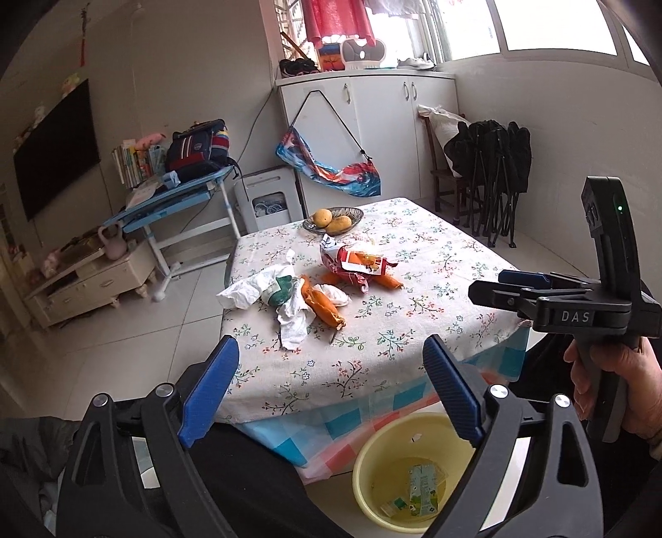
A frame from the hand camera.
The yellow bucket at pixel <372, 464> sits 37 cm from the camera.
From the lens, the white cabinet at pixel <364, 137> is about 136 cm away.
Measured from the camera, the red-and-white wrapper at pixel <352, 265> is 40 cm away.
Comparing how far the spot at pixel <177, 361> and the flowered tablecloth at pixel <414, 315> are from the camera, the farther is the spot at pixel <177, 361>.
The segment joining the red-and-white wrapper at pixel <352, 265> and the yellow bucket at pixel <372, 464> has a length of 37 cm.
